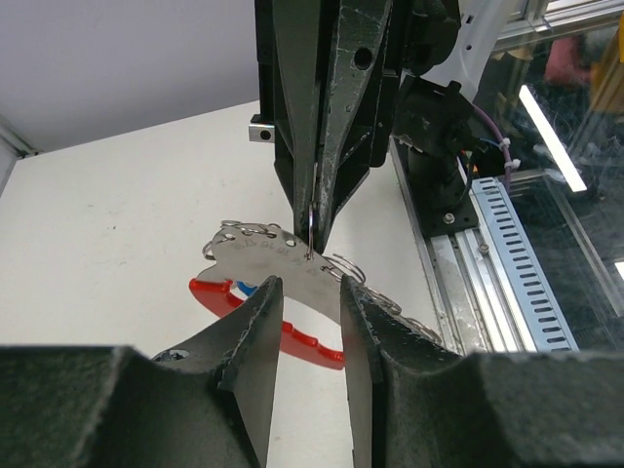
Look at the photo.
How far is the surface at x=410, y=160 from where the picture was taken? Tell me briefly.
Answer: 493 millimeters.
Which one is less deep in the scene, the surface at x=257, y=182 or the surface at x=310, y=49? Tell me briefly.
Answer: The surface at x=310, y=49, by the look of it.
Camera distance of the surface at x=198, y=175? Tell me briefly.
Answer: About 618 millimeters.
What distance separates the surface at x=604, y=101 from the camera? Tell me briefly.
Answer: 531 millimeters or so.
